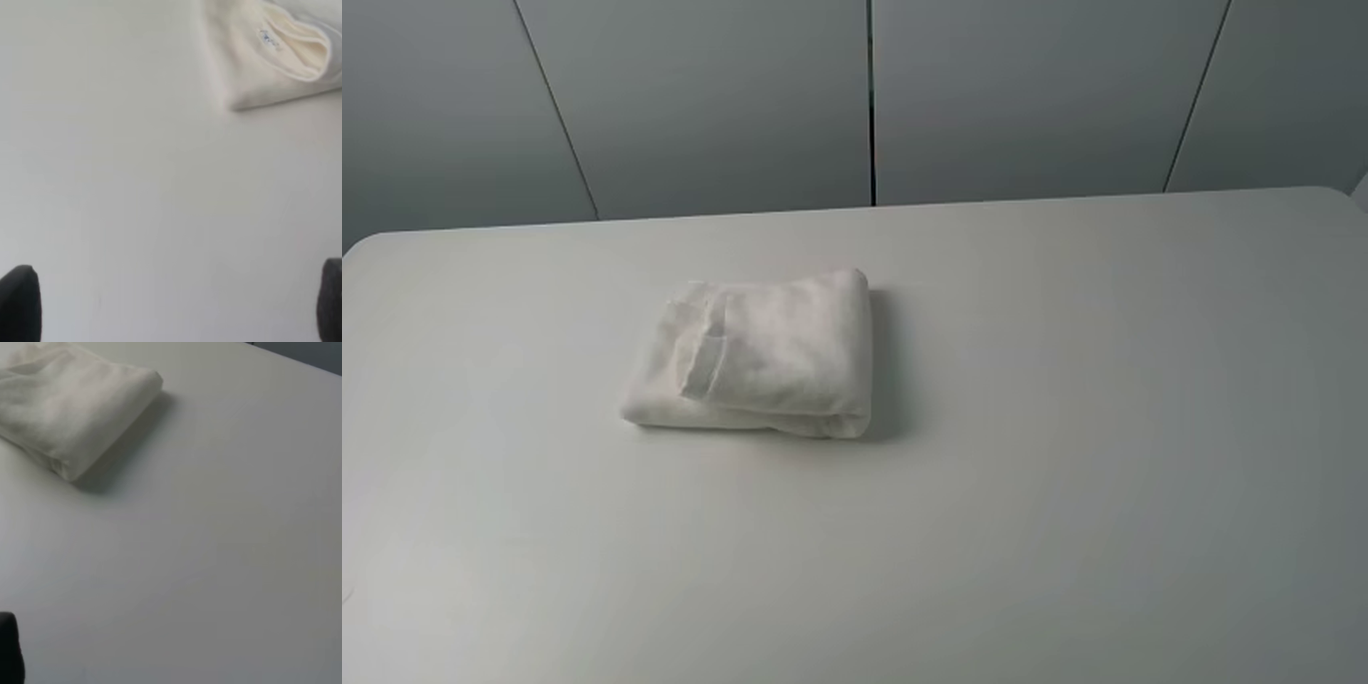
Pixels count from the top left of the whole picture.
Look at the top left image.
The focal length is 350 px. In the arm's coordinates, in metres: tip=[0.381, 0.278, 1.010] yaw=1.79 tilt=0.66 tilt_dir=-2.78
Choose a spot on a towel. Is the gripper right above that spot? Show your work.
Towel: pixel (286, 49)
Spot straight below the gripper: (183, 264)
Error right in the picture: about 0.120 m
Error up in the picture: about 0.236 m
Picture right, in the arm's axes = (cos(yaw), sin(yaw)) = (cos(1.79), sin(1.79)) = (-0.217, 0.976)
Picture up, in the arm's axes = (-sin(yaw), cos(yaw)) = (-0.976, -0.217)
Move = error right * picture right + error up * picture up = 0.120 * (-0.217, 0.976) + 0.236 * (-0.976, -0.217) = (-0.256, 0.066) m
New position = tip + move = (0.381, 0.278) + (-0.256, 0.066) = (0.125, 0.344) m
Length of the move = sqrt((-0.256)^2 + 0.066^2) = 0.264 m
Lined up (within 0.02 m)? 0.264 >= 0.02, so no
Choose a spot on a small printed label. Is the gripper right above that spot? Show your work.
Small printed label: pixel (269, 40)
Spot straight below the gripper: (183, 264)
Error right in the picture: about 0.104 m
Error up in the picture: about 0.254 m
Picture right, in the arm's axes = (cos(yaw), sin(yaw)) = (cos(1.79), sin(1.79)) = (-0.217, 0.976)
Picture up, in the arm's axes = (-sin(yaw), cos(yaw)) = (-0.976, -0.217)
Move = error right * picture right + error up * picture up = 0.104 * (-0.217, 0.976) + 0.254 * (-0.976, -0.217) = (-0.270, 0.046) m
New position = tip + move = (0.381, 0.278) + (-0.270, 0.046) = (0.111, 0.324) m
Length of the move = sqrt((-0.270)^2 + 0.046^2) = 0.274 m
Lined up (within 0.02 m)? 0.274 >= 0.02, so no
